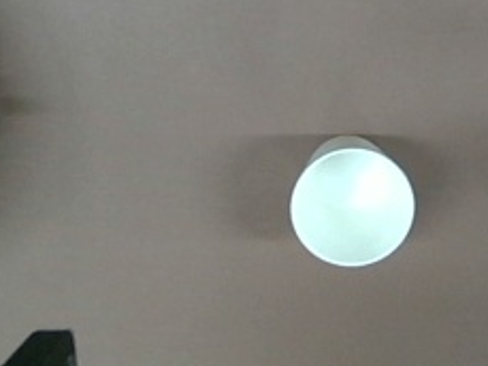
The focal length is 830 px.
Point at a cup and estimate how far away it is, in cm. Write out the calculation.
Pixel: (352, 207)
Endpoints: (303, 173), (404, 240)
Apparent size = √((404 - 303)² + (240 - 173)²) = 121 px
True size ≈ 7.7 cm
Distance from the camera = focal length · true size / apparent size = 830 · 7.7 / 121 = 52.8 cm
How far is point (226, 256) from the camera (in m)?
0.601
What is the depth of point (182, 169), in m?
0.590
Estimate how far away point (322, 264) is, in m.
0.608
